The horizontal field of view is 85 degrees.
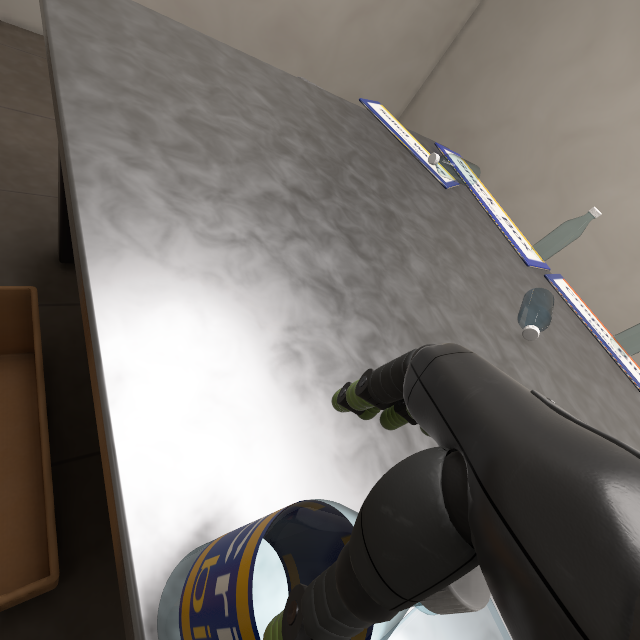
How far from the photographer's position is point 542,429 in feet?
0.257

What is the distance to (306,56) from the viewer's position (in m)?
2.193

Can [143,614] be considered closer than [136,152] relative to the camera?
Yes

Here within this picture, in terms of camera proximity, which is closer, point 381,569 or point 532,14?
point 381,569

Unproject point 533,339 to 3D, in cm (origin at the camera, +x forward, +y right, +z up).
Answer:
(72.8, 44.3, -4.0)

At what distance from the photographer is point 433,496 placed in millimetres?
86

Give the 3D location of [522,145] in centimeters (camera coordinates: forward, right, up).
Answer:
(217.9, 125.8, 108.4)

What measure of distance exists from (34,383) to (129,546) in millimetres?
850

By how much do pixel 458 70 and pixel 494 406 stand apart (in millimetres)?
3110

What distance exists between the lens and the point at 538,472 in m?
0.069

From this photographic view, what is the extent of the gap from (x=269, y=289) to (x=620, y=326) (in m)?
2.179

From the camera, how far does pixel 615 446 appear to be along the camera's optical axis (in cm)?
7.2

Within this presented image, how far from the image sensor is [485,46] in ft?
7.602

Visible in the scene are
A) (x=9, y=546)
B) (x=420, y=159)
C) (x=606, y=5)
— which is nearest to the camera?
(x=9, y=546)

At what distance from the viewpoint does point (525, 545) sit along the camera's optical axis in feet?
0.209

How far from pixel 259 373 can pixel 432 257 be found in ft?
1.763

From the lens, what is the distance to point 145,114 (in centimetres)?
52.5

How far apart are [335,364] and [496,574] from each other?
37.1 centimetres

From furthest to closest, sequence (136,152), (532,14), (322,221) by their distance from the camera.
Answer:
(532,14)
(322,221)
(136,152)

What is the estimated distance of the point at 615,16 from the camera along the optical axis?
1.809m

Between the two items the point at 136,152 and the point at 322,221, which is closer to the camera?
the point at 136,152

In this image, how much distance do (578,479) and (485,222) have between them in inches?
47.93

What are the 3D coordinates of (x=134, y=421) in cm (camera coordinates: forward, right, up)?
(28.8, -15.2, -8.3)
